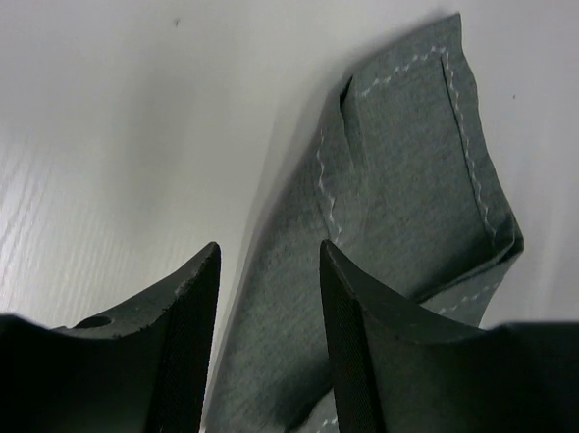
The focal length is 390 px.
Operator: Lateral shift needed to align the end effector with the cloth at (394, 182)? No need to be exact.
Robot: The side-to-side move that centers the gripper on the cloth at (394, 182) is 10 cm right.
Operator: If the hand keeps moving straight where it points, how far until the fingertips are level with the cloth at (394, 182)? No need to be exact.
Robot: In the pointing direction, the distance still to close between the jaws and the cloth at (394, 182) is 12 cm.
